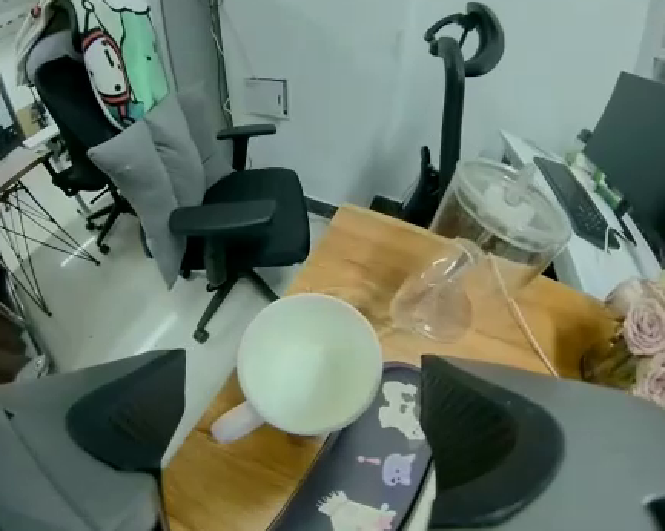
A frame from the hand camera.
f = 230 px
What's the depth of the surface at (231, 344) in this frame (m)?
Around 0.929 meters.
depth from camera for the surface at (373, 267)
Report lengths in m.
Its depth is about 0.286 meters.
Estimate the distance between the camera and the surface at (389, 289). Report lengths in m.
0.269 meters, roughly.
